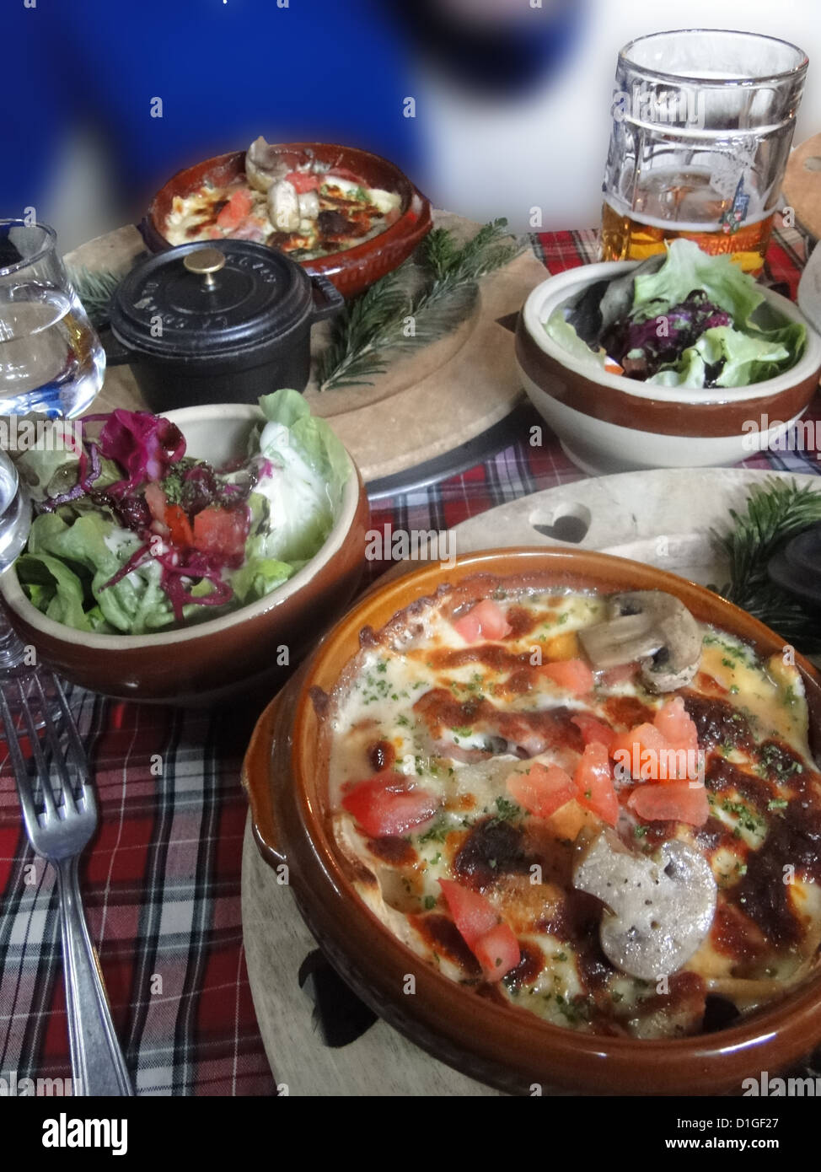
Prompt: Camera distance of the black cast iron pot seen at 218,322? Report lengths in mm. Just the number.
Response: 571

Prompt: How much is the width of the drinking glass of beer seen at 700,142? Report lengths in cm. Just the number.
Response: 9.9

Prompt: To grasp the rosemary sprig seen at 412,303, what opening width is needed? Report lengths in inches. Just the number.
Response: 1.9

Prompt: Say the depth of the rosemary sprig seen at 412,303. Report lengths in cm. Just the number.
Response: 69.7

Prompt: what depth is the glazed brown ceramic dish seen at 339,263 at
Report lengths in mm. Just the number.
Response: 682

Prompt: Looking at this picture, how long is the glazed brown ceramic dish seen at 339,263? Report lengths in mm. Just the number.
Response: 168

